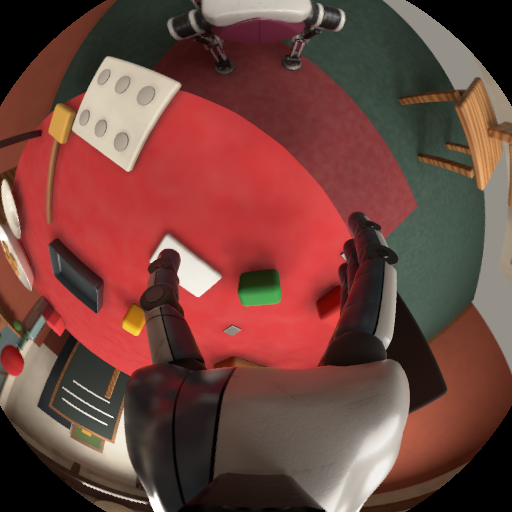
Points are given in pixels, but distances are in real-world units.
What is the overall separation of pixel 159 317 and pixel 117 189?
0.191m

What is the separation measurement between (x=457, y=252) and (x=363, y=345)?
2386 millimetres

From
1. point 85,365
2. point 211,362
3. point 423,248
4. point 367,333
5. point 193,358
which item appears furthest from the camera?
point 85,365

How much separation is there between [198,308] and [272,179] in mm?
223

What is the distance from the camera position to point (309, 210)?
0.588ft

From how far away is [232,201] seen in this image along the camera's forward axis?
0.580ft

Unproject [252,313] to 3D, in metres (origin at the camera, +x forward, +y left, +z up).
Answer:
(0.274, 0.006, -0.091)

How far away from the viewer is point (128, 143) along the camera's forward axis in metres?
0.127

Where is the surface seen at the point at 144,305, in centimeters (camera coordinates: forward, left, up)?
(8.1, 6.0, -2.7)

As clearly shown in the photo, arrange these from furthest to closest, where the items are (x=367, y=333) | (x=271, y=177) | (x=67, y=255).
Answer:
(x=67, y=255)
(x=271, y=177)
(x=367, y=333)

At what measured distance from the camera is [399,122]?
591mm

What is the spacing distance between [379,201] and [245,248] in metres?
1.065

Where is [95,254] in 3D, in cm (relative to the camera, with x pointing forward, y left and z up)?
(22.0, 27.6, 0.3)

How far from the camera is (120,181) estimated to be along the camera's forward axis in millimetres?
159

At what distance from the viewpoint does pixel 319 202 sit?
0.570 ft

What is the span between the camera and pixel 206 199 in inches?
6.91

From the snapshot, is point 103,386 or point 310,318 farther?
point 103,386

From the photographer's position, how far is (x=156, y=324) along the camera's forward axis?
7.0cm

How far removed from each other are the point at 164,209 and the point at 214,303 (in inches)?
6.14

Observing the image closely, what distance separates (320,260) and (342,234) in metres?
0.043

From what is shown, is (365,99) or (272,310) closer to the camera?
(272,310)

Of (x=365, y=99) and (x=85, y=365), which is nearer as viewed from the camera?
(x=365, y=99)

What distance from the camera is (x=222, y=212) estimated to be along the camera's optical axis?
0.184 m
